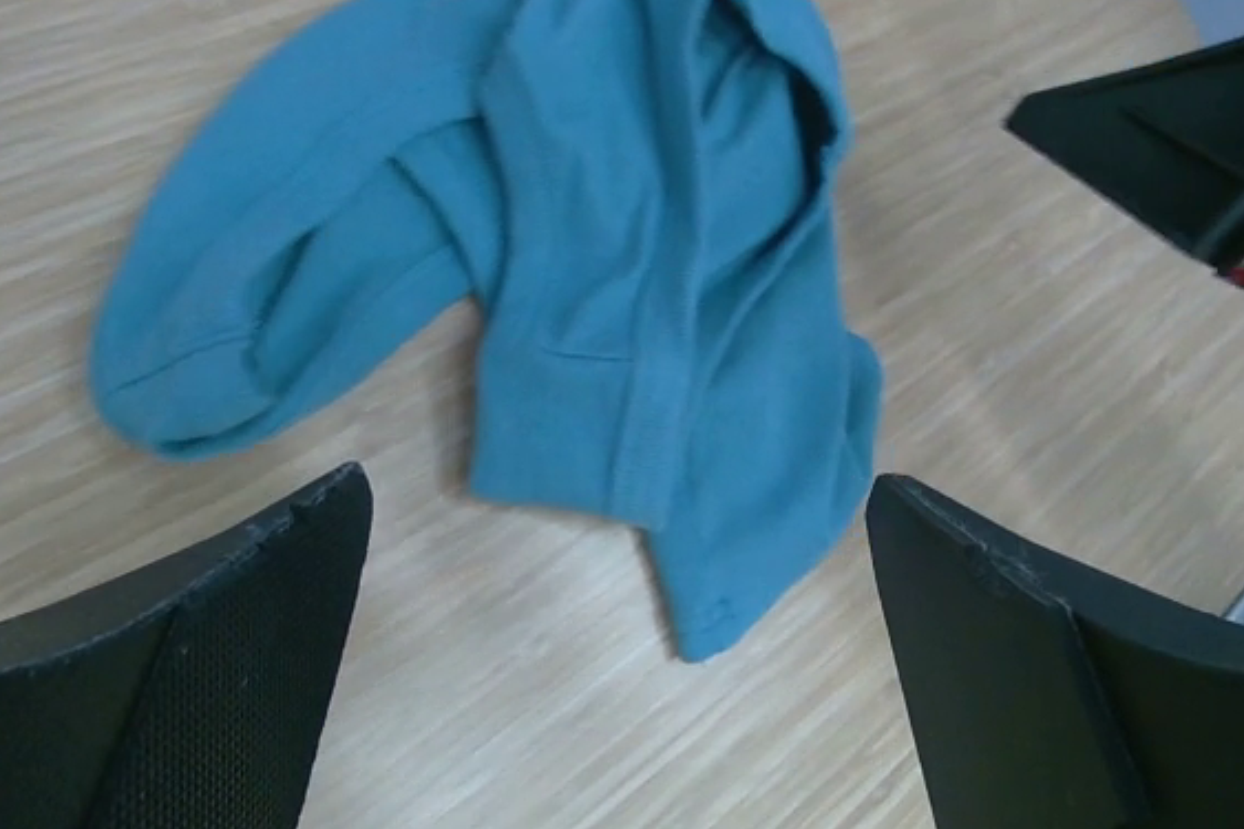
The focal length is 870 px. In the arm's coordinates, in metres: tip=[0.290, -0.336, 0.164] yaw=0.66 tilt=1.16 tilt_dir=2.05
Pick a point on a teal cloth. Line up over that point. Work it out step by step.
Teal cloth: at (577, 124)
Going straight down, the gripper lands at: (452, 541)
Gap right in the picture: about 0.024 m
Gap up in the picture: about 0.130 m
Picture right, in the arm's axes = (cos(yaw), sin(yaw)) = (cos(0.66), sin(0.66)) = (0.790, 0.613)
Picture up, in the arm's axes = (-sin(yaw), cos(yaw)) = (-0.613, 0.790)
Move = gap right * picture right + gap up * picture up = 0.024 * (0.790, 0.613) + 0.130 * (-0.613, 0.790) = (-0.061, 0.117) m
New position = tip + move = (0.290, -0.336) + (-0.061, 0.117) = (0.229, -0.219) m
Length of the move = sqrt((-0.061)^2 + 0.117^2) = 0.132 m
Lined up before moving (within 0.02 m)? 0.132 >= 0.02, so no
